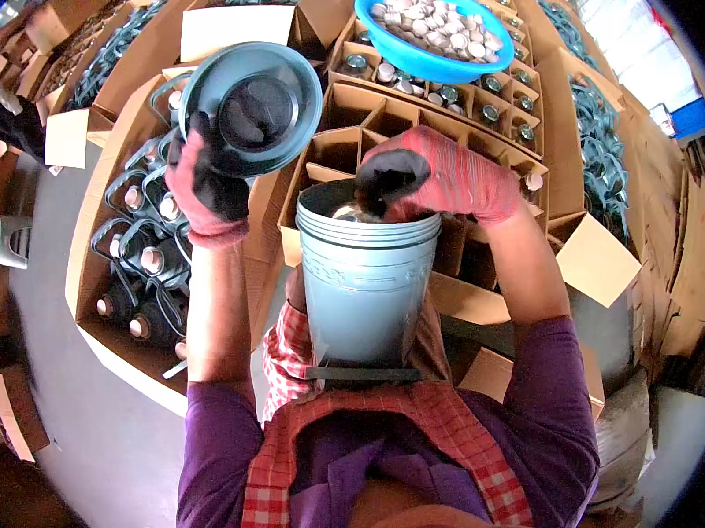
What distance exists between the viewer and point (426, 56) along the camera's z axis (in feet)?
1.439

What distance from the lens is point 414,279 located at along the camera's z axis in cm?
22.3

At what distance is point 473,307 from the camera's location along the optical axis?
62.5cm

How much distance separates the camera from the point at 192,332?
0.256 m

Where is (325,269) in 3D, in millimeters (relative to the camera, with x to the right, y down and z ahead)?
(-22, 4, 216)

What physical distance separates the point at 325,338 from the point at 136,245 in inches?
21.10

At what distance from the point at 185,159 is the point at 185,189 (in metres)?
0.026

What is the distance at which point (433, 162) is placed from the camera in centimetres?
19.5

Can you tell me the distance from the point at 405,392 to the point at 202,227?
274mm

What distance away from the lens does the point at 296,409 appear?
254 mm

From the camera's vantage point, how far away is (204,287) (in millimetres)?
244

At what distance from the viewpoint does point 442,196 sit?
0.645ft

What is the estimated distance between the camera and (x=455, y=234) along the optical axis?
509 mm

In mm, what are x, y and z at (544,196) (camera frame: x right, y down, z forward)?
(486, -167, 547)

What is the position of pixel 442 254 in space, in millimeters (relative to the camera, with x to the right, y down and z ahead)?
(187, -20, 545)

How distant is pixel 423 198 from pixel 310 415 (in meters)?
0.212
